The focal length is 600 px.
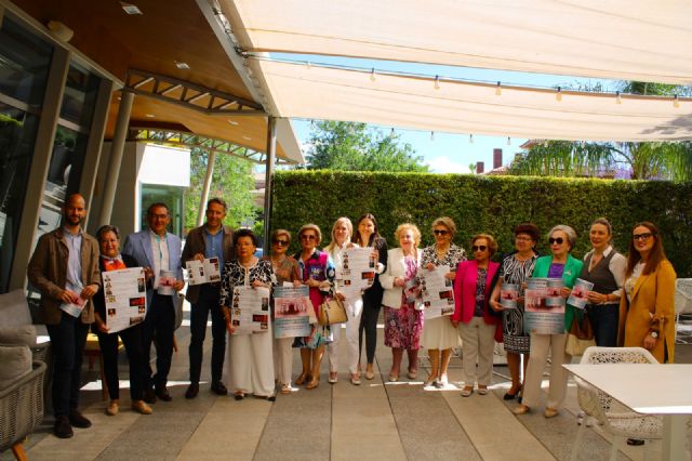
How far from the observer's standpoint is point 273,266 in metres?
6.07

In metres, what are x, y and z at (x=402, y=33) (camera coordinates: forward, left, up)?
(5.89, -0.56, 1.93)

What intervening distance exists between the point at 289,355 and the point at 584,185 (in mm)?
7252

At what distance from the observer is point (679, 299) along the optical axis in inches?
324

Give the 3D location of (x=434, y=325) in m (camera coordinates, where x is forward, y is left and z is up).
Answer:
(6.38, -0.93, -1.00)

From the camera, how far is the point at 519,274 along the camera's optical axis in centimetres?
581

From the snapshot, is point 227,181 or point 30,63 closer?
point 30,63

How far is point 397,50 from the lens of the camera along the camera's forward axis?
6484mm

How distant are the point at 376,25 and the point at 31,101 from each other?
411 cm

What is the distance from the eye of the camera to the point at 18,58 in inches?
255

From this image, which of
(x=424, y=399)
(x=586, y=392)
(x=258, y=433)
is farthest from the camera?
(x=424, y=399)

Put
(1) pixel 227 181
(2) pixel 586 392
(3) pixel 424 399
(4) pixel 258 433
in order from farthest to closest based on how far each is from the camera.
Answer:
(1) pixel 227 181, (3) pixel 424 399, (4) pixel 258 433, (2) pixel 586 392

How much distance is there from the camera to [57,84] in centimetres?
725

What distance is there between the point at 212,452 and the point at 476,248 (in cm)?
320

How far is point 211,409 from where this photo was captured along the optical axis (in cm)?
557

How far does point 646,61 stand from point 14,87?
669cm

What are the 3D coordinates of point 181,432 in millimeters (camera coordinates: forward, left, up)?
(4918, 1347, -1647)

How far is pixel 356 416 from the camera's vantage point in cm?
544

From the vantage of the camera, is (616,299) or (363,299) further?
(363,299)

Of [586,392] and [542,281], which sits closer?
[586,392]

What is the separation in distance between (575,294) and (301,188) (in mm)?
6298

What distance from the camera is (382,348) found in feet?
28.6

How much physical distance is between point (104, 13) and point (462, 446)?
6386 mm
